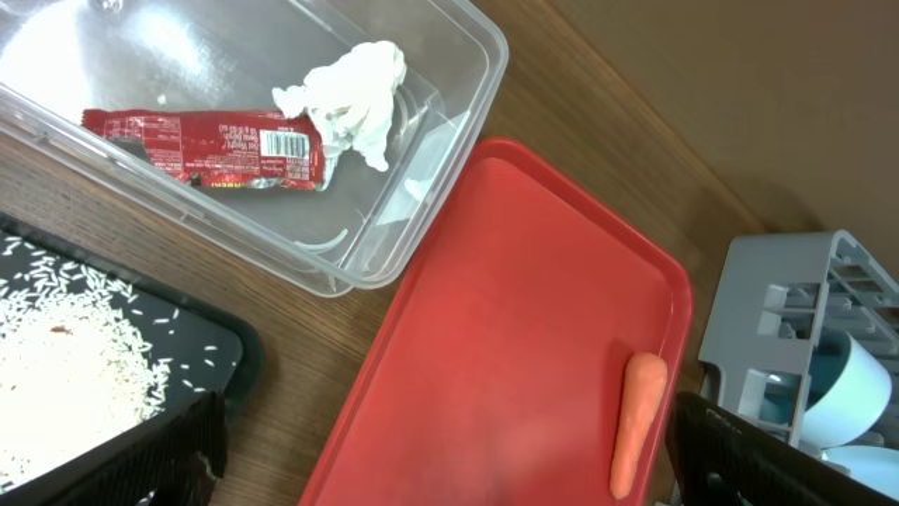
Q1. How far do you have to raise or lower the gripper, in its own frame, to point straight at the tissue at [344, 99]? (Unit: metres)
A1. Shift 0.032 metres up.

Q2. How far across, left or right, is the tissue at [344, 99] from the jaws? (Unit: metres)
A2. Around 0.069 metres left.

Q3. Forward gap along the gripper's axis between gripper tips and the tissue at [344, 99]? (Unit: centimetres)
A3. About 24.2 centimetres, forward only.

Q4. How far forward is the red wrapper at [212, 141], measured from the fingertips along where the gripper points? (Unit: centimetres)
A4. About 20.6 centimetres.

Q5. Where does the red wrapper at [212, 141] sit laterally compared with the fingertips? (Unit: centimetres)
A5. It's 14.4 centimetres left.

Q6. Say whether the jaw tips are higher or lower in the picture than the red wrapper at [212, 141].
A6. In the picture, the jaw tips appear lower than the red wrapper at [212, 141].

